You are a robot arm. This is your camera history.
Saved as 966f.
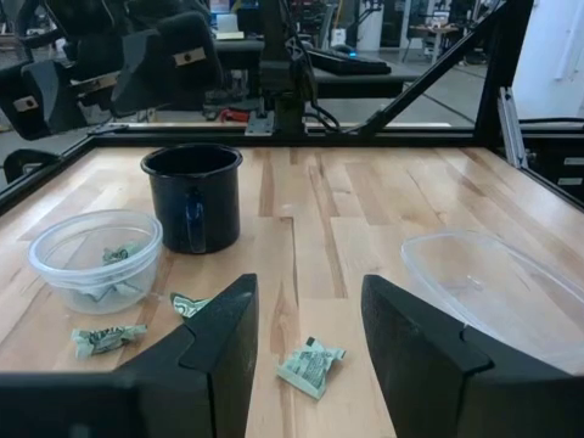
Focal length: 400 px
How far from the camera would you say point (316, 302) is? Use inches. 14.0 in
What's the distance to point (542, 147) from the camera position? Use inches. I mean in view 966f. 30.1 in
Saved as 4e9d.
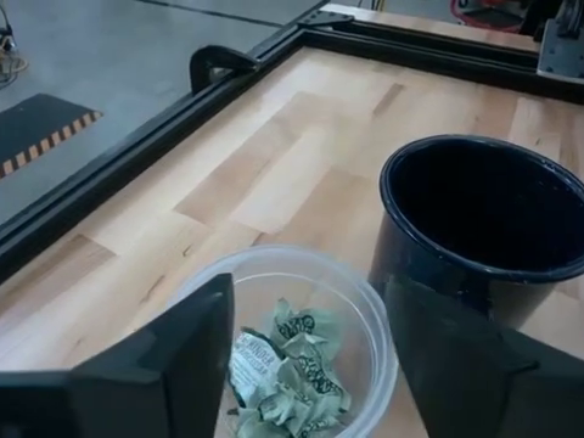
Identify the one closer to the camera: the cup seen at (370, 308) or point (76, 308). The cup seen at (370, 308)
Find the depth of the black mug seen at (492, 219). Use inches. 9.9 in
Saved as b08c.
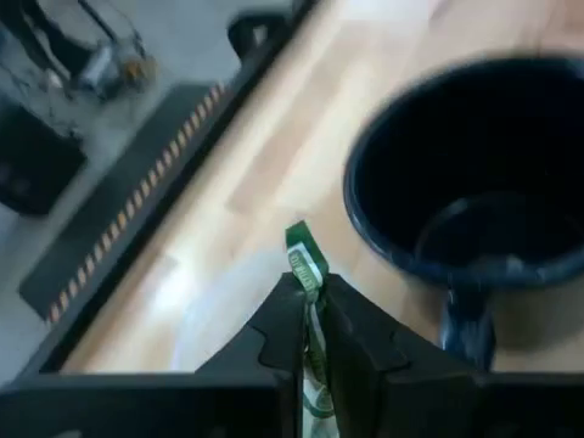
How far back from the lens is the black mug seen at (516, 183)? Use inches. 8.0 in
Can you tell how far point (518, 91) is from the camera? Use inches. 6.6 in
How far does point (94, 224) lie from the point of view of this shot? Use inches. 81.9 in
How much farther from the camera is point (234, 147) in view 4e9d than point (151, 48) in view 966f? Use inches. 3.8 in
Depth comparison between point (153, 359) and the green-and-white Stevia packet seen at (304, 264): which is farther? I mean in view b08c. Point (153, 359)
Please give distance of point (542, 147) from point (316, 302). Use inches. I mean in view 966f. 25.4 in
